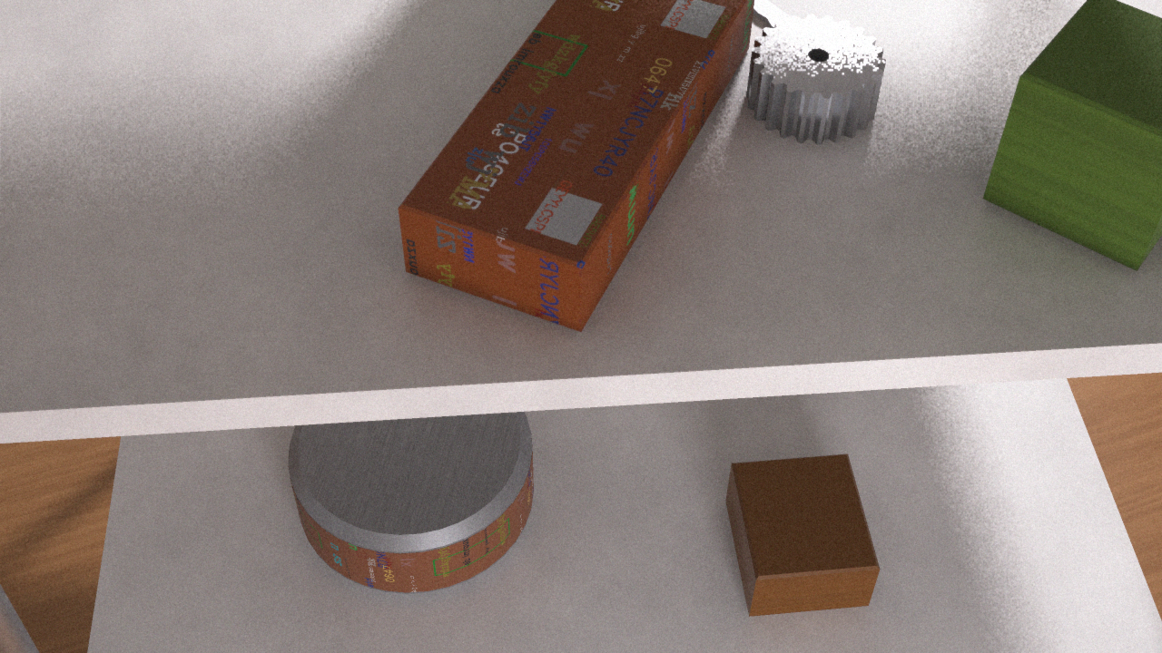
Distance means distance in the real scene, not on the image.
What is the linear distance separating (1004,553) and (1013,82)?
183 mm

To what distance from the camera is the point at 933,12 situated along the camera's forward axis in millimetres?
434

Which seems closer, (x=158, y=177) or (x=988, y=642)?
(x=158, y=177)

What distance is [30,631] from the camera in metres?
0.697

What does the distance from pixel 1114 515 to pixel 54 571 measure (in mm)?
500

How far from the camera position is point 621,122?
0.363m

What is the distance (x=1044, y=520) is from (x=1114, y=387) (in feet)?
1.017

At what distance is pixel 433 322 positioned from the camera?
351 mm

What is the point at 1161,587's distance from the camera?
0.719 meters

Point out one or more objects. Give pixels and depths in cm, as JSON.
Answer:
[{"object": "box", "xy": [572, 151], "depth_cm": 35.6}, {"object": "gear", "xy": [814, 79], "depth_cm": 38.7}]

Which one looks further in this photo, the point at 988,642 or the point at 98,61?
the point at 988,642

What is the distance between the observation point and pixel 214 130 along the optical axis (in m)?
0.396

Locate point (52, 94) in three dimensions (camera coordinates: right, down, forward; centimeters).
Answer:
(-14.9, -6.5, 40.5)

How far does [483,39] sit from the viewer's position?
0.423 m

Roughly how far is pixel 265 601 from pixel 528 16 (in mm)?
221

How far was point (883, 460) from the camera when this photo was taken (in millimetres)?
539

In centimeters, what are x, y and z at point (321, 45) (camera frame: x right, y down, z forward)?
(-7.6, -8.2, 42.1)

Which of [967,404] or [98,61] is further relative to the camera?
[967,404]
